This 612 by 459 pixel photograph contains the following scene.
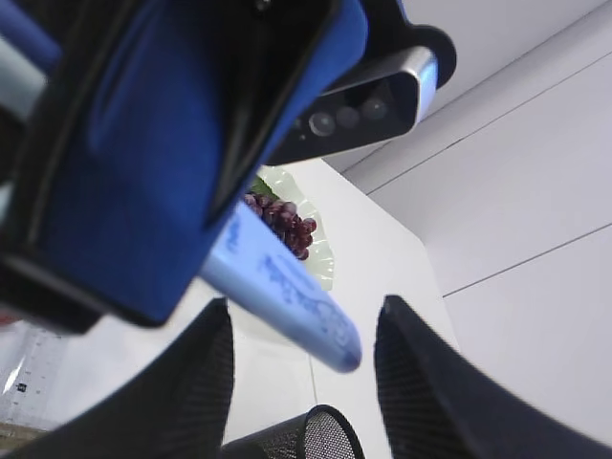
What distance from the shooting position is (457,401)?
0.240ft

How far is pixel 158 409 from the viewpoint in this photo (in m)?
0.071

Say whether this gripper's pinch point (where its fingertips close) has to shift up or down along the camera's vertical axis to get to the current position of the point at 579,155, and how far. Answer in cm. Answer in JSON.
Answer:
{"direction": "up", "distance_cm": 15.5}

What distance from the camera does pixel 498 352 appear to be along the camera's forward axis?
1.031m

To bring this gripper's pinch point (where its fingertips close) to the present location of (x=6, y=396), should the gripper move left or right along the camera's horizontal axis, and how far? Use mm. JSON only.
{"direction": "left", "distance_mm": 185}

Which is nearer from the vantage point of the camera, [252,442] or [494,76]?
[252,442]

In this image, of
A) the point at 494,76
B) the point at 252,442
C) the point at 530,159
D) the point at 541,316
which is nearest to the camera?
the point at 252,442

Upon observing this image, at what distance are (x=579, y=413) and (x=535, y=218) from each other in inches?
16.59

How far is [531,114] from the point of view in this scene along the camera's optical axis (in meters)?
1.225

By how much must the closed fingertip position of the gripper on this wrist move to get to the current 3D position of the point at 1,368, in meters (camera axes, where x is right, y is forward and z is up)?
(-0.195, 0.182, -0.075)

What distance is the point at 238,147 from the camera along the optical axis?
0.089m

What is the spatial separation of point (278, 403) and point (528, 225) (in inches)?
32.83

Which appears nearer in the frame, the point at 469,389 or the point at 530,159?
the point at 469,389

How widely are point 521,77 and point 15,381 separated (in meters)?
1.342

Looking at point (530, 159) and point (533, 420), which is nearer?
point (533, 420)

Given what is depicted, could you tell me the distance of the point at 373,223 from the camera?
1.040 m

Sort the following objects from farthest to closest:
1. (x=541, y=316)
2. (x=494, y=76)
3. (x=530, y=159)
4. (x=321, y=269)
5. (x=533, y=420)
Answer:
(x=494, y=76) > (x=530, y=159) > (x=541, y=316) > (x=321, y=269) > (x=533, y=420)

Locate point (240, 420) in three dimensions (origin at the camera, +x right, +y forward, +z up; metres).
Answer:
(-0.064, 0.444, -0.196)

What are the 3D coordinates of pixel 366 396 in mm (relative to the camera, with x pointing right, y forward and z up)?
(80, 646, -253)

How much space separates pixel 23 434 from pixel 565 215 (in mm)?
1080

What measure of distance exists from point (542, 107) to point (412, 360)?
129.7 centimetres

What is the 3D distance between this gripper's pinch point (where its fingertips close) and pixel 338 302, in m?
0.611

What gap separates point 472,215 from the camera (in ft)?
3.996

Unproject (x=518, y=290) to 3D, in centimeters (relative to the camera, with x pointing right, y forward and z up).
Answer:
(47.2, 106.0, -17.7)

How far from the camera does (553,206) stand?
3.551 feet

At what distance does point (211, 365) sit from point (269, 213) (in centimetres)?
45.2

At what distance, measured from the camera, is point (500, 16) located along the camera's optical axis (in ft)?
3.903
